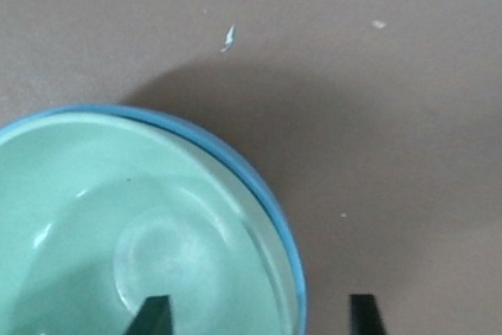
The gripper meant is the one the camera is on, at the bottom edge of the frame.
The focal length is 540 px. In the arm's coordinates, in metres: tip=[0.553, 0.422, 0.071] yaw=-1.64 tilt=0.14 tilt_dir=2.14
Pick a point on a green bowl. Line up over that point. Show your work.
Green bowl: at (84, 248)
Going straight down, the gripper lands at: (276, 266)
Error right in the image ≈ -0.075 m
Error up in the image ≈ 0.003 m
Image right, in the arm's axes = (cos(yaw), sin(yaw)) = (cos(-1.64), sin(-1.64)) = (-0.069, -0.998)
Image up, in the arm's axes = (-sin(yaw), cos(yaw)) = (0.998, -0.069)
Move = error right × image right + error up × image up = -0.075 × (-0.069, -0.998) + 0.003 × (0.998, -0.069) = (0.008, 0.075) m
Target = tip + move = (0.553, 0.422) + (0.008, 0.075) = (0.561, 0.497) m
Length of the move = √(0.008² + 0.075²) = 0.075 m
Already lined up (within 0.02 m)? 0.075 ≥ 0.02, so no
